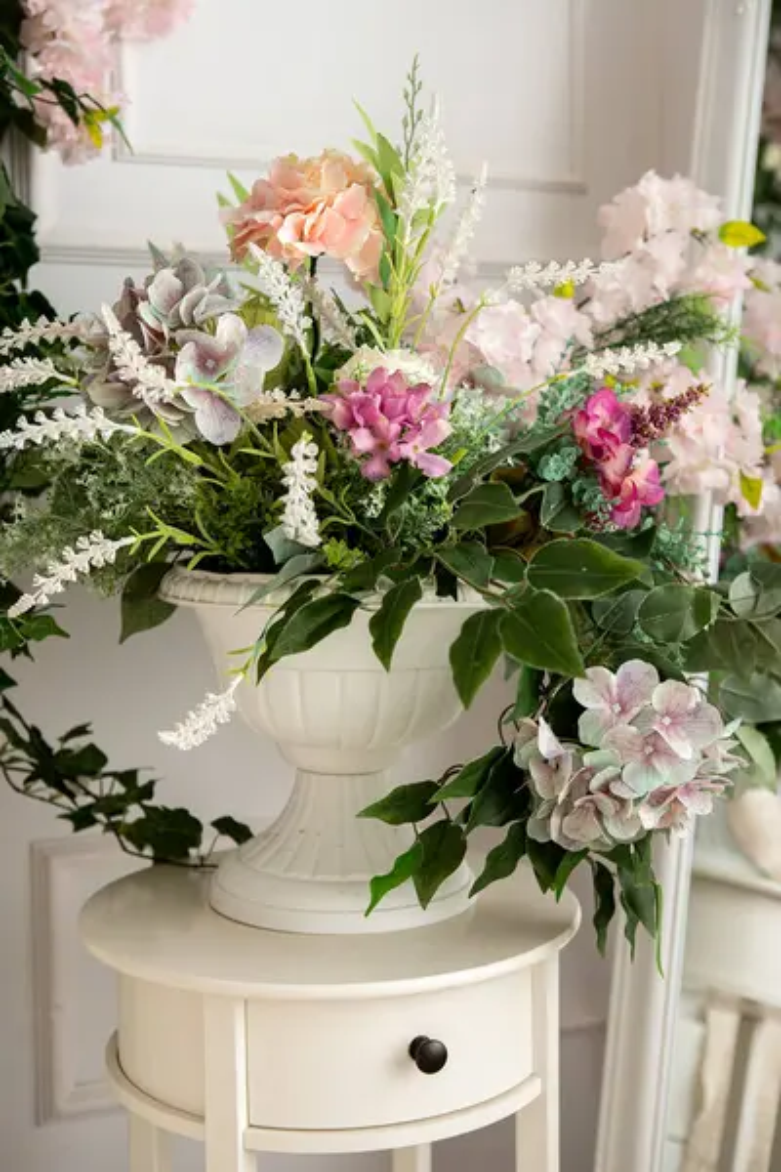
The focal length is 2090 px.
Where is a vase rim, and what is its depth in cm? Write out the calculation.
Pixel: (246, 583)
Endpoints: (161, 586), (481, 602)
Size in pixels = sqrt((481 - 161)^2 + (602 - 586)^2) = 320 px
True size ≈ 24.8 cm
Distance from the camera = focal length * true size / size in pixels = 2090 * 24.8 / 320 = 162.0 cm
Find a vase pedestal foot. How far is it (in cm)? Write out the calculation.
Pixel: (328, 866)
Endpoints: (219, 866), (469, 870)
Size in pixels = sqrt((469 - 219)^2 + (870 - 866)^2) = 250 px
True size ≈ 20.3 cm
Distance from the camera = focal length * true size / size in pixels = 2090 * 20.3 / 250 = 169.7 cm
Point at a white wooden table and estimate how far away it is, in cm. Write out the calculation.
Pixel: (328, 1028)
Endpoints: (122, 1016), (555, 1036)
Size in pixels = sqrt((555 - 122)^2 + (1036 - 1016)^2) = 433 px
True size ≈ 33.4 cm
Distance from the camera = focal length * true size / size in pixels = 2090 * 33.4 / 433 = 161.2 cm
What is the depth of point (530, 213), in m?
2.235
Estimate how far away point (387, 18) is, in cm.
215.8
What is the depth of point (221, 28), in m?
2.084
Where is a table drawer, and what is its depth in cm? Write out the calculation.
Pixel: (379, 1059)
Endpoints: (248, 1077), (530, 1032)
Size in pixels = sqrt((530 - 248)^2 + (1077 - 1032)^2) = 286 px
True size ≈ 21.6 cm
Distance from the camera = focal length * true size / size in pixels = 2090 * 21.6 / 286 = 157.8 cm
